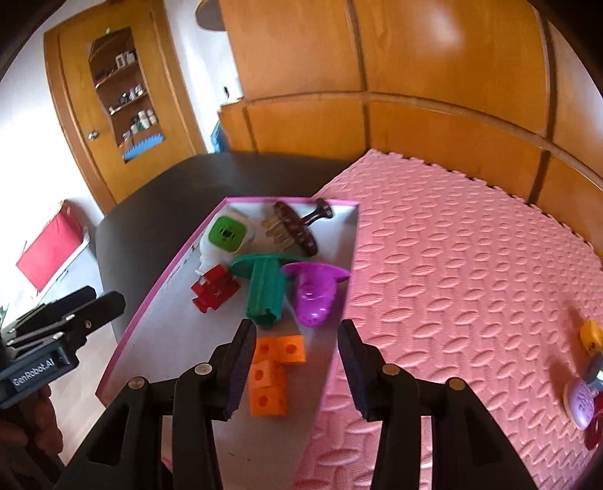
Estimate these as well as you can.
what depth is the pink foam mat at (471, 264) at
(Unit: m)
approximately 0.21 m
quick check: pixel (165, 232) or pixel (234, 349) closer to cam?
pixel (234, 349)
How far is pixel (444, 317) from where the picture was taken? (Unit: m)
approximately 0.18 m
